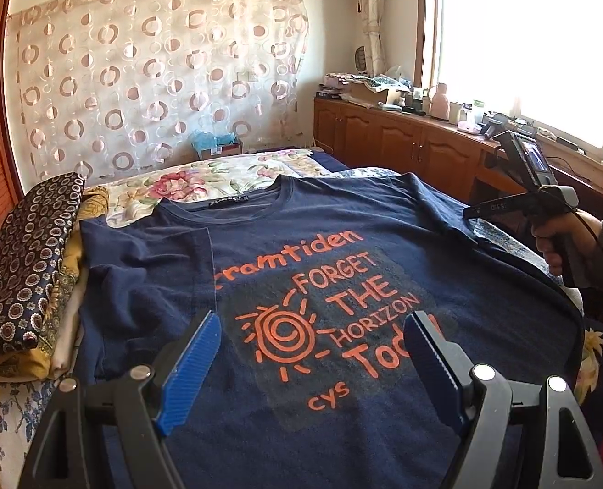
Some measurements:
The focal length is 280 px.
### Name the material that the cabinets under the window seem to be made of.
Brown varnished wood.

### Depth to the point at <112, 197>, please. Give it in inches. Roughly is fine. Return JSON.
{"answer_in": 40}

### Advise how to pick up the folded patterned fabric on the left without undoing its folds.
Support the stack from underneath and lift it slowly, keeping it level so the folds stay in place.

### depth from camera for the point at <205, 23>
Give it in inches. Roughly is fine. Return JSON.
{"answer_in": 54}

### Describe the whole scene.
A dark garment with orange lettering and a sun design is spread out on a bed with floral bedding, with folded patterned fabric at the left. Behind it are a sheer curtain with a ring pattern and a row of low cabinets topped with assorted items beneath a bright window. Black and blue gripper jaws reach in from the bottom, and a hand at the right holds another dark device.

### Which of the navy T-shirt at <315, 266> or the point at <233, 472> is the shorter distance from the camera? Return JSON.
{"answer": "point at <233, 472>"}

